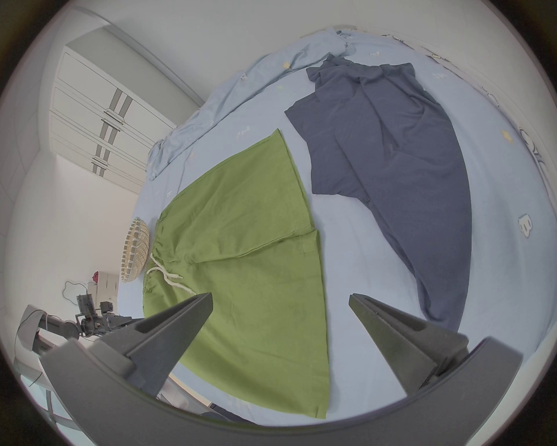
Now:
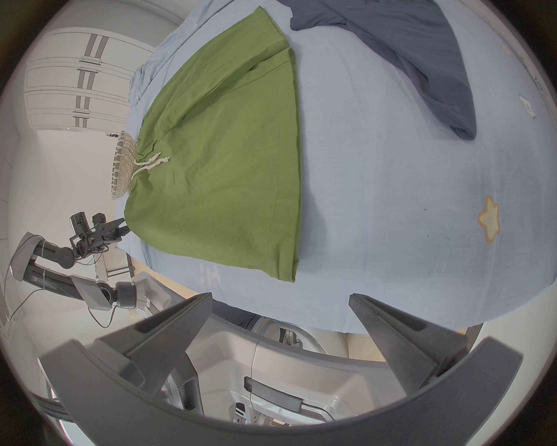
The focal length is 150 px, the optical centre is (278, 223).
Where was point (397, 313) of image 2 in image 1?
on the gripper
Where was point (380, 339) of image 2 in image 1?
on the gripper
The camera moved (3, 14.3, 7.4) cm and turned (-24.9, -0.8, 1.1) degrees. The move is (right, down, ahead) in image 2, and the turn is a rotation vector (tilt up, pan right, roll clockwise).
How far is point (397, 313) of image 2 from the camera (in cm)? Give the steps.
In image 1: it moves with the camera, so can't triangulate
Depth ≈ 5.3 cm
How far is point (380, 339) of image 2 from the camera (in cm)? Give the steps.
In image 1: it moves with the camera, so can't triangulate
Depth ≈ 5.3 cm
